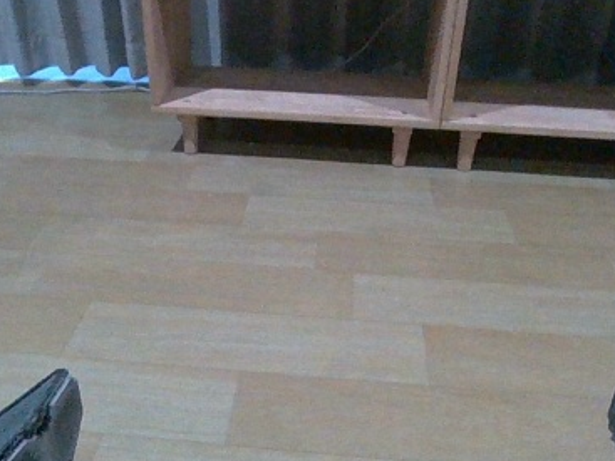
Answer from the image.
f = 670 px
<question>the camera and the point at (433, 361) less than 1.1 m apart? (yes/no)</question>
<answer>yes</answer>
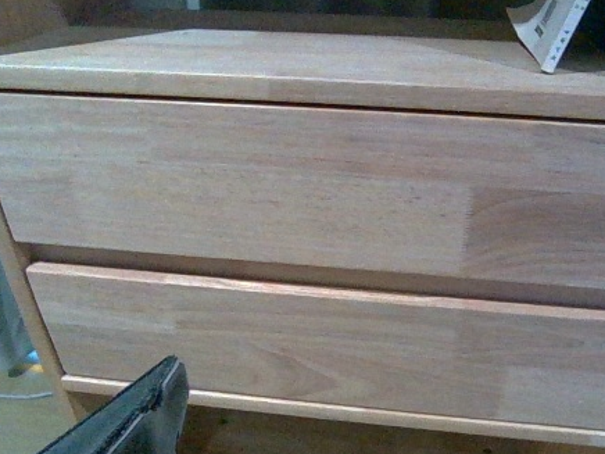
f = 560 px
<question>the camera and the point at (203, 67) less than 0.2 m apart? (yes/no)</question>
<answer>no</answer>
